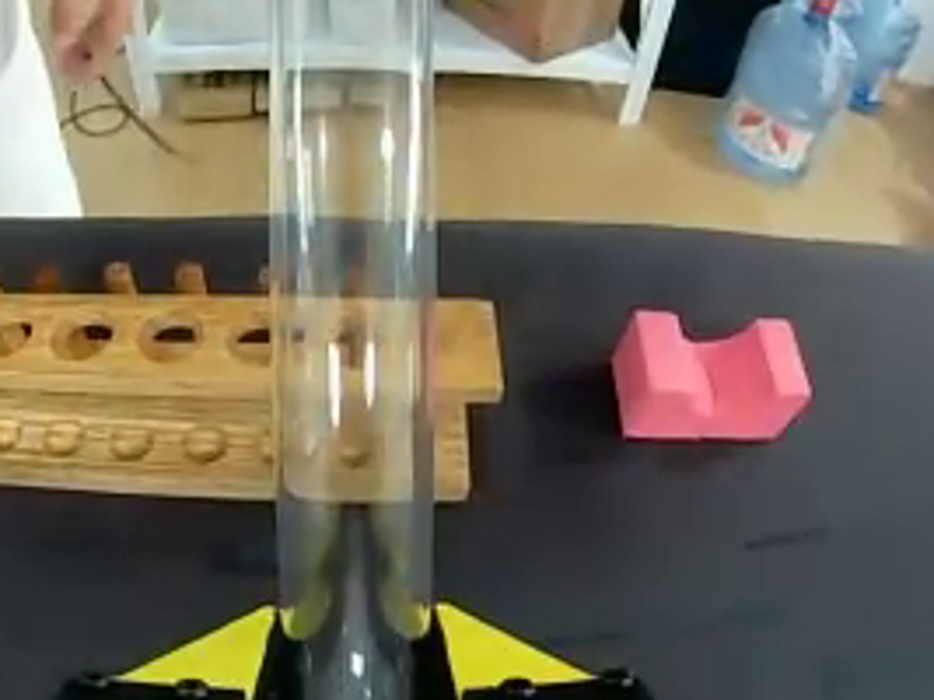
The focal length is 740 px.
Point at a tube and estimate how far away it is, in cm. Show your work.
Pixel: (348, 29)
Edge pixels: (278, 399), (428, 399)
Apparent size = 428 - 278 = 150 px
True size ≈ 2.0 cm
Depth = focal length × true size / apparent size = 740 × 2.0 / 150 = 9.9 cm
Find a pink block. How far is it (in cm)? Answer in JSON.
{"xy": [683, 390], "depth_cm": 28.3}
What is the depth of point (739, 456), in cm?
30.6
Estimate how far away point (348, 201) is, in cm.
9.5
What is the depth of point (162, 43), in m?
1.521
